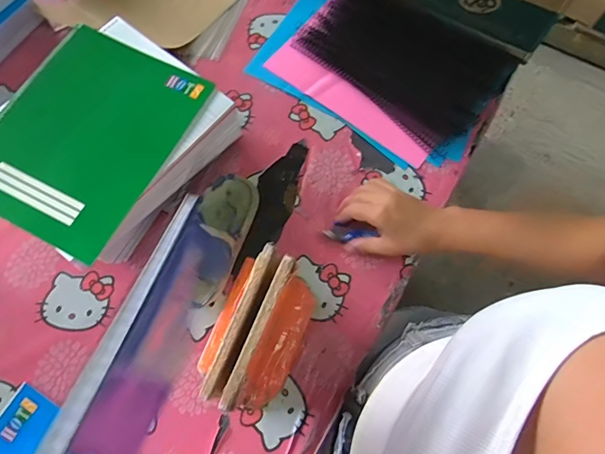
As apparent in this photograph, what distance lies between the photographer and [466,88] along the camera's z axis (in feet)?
2.283

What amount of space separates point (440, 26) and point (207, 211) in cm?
46.6

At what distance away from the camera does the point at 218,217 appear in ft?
1.798

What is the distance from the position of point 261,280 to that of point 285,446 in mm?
197

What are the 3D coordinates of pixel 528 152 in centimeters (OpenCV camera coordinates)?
(84.5, -27.9, 157.2)

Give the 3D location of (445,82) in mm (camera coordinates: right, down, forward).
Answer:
(238, -241, 700)

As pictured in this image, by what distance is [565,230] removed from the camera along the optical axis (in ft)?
1.358

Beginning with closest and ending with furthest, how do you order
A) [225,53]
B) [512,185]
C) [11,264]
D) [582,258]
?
[582,258] → [11,264] → [225,53] → [512,185]

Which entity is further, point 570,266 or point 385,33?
point 385,33

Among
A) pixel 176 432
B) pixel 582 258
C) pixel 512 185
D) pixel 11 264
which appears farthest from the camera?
pixel 512 185

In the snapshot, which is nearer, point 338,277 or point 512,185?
point 338,277

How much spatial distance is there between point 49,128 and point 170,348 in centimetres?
29.0

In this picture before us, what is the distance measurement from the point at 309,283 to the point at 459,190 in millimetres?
1064

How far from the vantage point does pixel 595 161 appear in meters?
1.504

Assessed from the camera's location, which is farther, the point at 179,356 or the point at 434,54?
the point at 434,54

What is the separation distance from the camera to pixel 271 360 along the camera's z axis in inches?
19.29

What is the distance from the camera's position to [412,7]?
0.666 m

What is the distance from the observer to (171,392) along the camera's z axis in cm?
48.6

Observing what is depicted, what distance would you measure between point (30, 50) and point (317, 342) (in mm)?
609

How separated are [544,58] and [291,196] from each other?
167.7cm

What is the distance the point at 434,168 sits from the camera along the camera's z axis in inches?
23.12

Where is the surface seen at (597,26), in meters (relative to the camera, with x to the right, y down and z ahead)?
(1.122, -0.761, 1.599)

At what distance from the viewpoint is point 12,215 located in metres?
0.444
